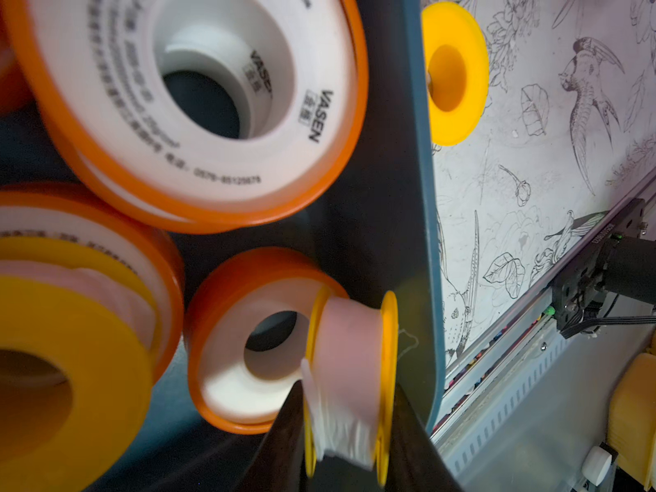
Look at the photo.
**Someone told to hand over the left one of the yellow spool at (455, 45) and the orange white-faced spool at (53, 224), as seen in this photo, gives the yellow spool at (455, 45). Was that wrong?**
yes

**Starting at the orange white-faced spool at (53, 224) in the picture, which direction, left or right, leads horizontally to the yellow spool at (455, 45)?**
right

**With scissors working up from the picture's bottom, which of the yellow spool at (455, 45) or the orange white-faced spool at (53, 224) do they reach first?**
the orange white-faced spool

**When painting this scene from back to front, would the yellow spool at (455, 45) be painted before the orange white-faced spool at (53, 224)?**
yes

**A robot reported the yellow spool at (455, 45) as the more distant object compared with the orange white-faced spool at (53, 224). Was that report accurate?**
yes

